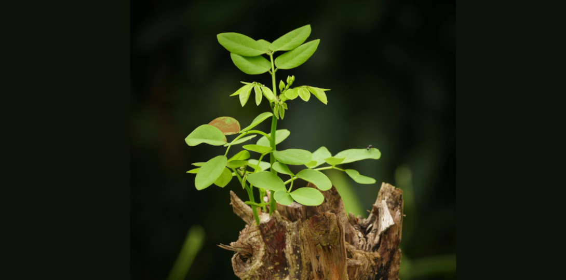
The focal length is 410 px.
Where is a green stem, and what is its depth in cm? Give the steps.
Location: (272, 137)
Edge pixels: (270, 215), (272, 54)
Size in pixels = √((272 − 270)² + (215 − 54)²) = 161 px
Actual size ≈ 9.1 cm
Distance = focal length × actual size ÷ size in pixels = 410 × 9.1 ÷ 161 = 23.2 cm
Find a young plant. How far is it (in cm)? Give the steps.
Location: (270, 140)
Edge pixels: (261, 40), (270, 215)
Size in pixels = √((270 − 261)² + (215 − 40)²) = 175 px
Actual size ≈ 9.4 cm
Distance = focal length × actual size ÷ size in pixels = 410 × 9.4 ÷ 175 = 22.0 cm
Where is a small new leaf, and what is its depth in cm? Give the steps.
Location: (266, 181)
Edge pixels: (247, 176), (284, 185)
Size in pixels = √((284 − 247)² + (185 − 176)²) = 38 px
Actual size ≈ 1.9 cm
Distance = focal length × actual size ÷ size in pixels = 410 × 1.9 ÷ 38 = 20.5 cm
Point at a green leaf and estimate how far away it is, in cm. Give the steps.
Location: (359, 154)
Edge pixels: (334, 156), (381, 153)
Size in pixels = √((381 − 334)² + (156 − 153)²) = 47 px
Actual size ≈ 2.9 cm
Distance = focal length × actual size ÷ size in pixels = 410 × 2.9 ÷ 47 = 25.3 cm
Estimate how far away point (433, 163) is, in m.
0.282
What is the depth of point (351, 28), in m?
0.275
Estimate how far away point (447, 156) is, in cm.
28.0
